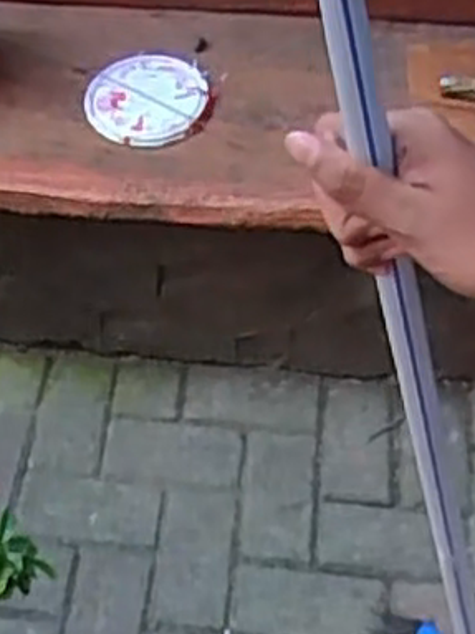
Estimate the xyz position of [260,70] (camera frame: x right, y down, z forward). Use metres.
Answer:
(0.034, -0.366, 1.673)

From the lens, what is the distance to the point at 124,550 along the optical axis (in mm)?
1633

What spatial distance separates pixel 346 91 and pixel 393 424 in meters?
1.32

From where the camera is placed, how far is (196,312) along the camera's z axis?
1738mm

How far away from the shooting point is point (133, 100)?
5.299 ft

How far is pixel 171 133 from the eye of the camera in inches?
62.69

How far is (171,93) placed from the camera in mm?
1629

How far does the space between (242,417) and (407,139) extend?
1366mm

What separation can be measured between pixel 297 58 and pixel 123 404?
592mm

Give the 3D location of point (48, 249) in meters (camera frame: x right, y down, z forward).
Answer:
(-0.272, -0.098, 1.628)

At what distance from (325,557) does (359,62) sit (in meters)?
1.25

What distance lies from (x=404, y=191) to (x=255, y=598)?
1.18 meters

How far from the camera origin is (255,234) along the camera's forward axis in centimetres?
156.9

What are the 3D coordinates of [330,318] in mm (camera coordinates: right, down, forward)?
(140, 1, 1747)

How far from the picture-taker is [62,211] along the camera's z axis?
5.104ft

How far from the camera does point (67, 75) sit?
1.67m

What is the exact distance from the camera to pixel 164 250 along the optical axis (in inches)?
63.43

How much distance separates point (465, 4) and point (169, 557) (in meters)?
0.92
